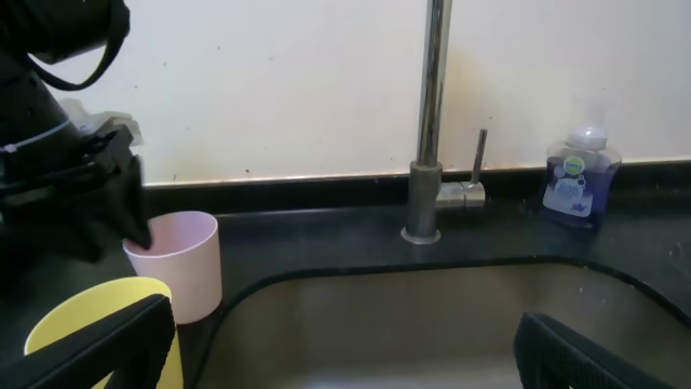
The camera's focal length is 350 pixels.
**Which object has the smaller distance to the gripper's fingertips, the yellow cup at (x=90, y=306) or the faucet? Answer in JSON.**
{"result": "yellow cup"}

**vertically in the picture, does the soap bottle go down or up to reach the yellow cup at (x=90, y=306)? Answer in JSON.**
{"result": "down"}

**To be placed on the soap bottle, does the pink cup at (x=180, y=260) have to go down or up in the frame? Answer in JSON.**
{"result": "up"}

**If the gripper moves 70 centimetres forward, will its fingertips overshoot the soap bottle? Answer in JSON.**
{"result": true}

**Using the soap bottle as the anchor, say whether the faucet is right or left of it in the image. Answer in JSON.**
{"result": "left"}

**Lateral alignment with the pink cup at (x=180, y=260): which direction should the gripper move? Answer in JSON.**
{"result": "left"}

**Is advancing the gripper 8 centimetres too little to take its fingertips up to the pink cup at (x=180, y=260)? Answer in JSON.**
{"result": true}

